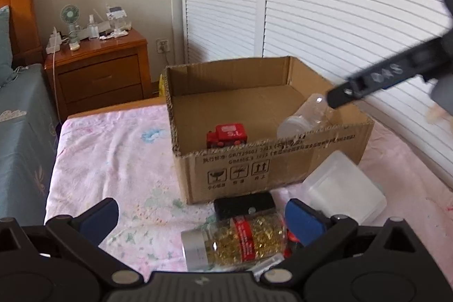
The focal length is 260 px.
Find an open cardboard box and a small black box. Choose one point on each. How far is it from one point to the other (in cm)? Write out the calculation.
Open cardboard box: at (274, 170), depth ≈ 28.3 cm
Small black box: at (245, 205), depth ≈ 27.9 cm
Offset across the image ≈ 5.1 cm
Depth offset = 28.3 − 27.9 = 0.4 cm
Total distance = √(offset across the image² + depth offset²) = √(5.1² + 0.4²) = 5.1 cm
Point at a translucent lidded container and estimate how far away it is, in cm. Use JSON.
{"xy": [344, 187], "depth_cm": 23.8}
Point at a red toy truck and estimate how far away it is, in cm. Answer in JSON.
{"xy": [227, 135], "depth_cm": 32.3}
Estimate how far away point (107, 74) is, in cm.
109.6
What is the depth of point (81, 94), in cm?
108.8
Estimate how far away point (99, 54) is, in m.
1.026
